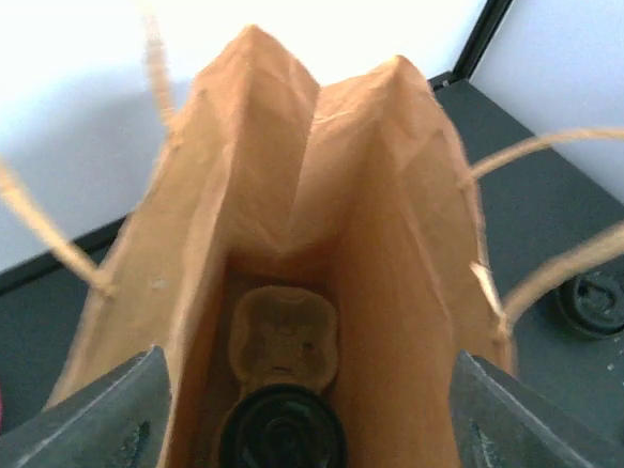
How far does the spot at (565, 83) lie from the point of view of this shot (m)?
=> ~0.678 meters
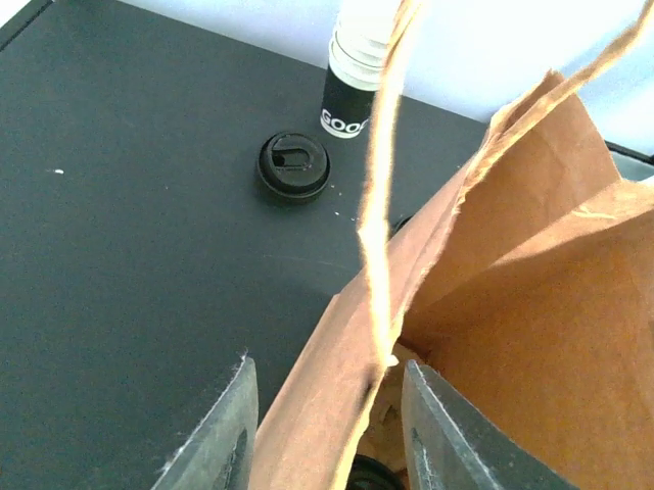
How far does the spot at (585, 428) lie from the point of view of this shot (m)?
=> ~0.204 meters
